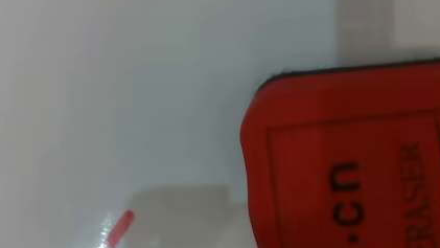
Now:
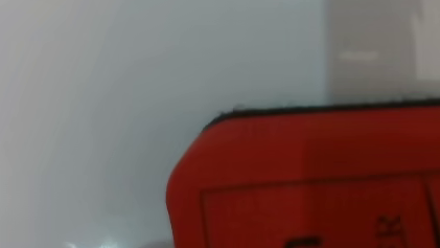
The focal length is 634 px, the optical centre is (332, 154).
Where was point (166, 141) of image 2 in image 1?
[232, 95]
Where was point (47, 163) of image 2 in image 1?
[138, 114]
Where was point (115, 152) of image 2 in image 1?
[192, 104]
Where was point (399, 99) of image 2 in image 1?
[414, 59]
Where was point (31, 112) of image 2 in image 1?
[127, 73]
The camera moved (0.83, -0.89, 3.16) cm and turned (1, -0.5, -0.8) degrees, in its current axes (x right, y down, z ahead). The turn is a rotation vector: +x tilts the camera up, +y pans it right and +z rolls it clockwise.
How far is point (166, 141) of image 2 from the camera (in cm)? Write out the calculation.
In image 1: (232, 95)
Lens distortion: small
Without the rotation = (232, 95) rotated by (-1, 0.5, 0.8) degrees = (239, 105)
Disparity in x = 239 - 166 = 73 px
Pixels from centre = 239 - 332 = -93 px
Depth = (focal length * move right - pixels from centre * move ahead) / disparity = (634 * 0.83 - (-93) * 3.16) / 73 = (526.22 - (-293.88)) / 73 = 820.1 / 73 = 11.2 cm
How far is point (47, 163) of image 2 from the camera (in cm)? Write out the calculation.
In image 1: (138, 114)
Lens distortion: small
Without the rotation = (138, 114) rotated by (-1, 0.5, 0.8) degrees = (145, 123)
Disparity in x = 145 - 47 = 98 px
Pixels from centre = 145 - 332 = -187 px
Depth = (focal length * move right - pixels from centre * move ahead) / disparity = (634 * 0.83 - (-187) * 3.16) / 98 = (526.22 - (-590.92)) / 98 = 1117.14 / 98 = 11.4 cm
